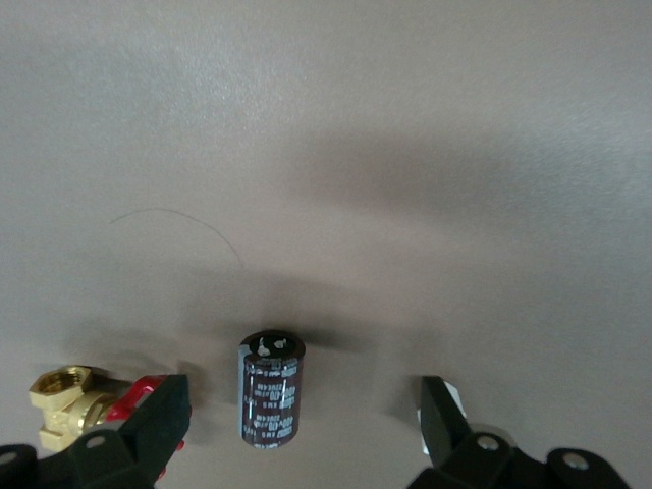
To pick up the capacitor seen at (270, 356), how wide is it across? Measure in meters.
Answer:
0.027
